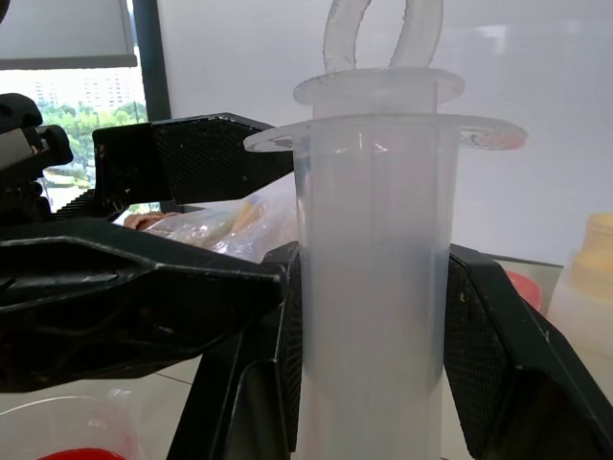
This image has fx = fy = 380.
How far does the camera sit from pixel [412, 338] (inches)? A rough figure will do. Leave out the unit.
3
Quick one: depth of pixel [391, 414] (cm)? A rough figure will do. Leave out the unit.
8
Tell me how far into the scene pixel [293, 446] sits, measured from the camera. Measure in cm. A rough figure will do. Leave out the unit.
7
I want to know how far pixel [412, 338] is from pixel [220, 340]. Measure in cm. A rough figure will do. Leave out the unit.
4
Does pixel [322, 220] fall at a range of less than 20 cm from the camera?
Yes
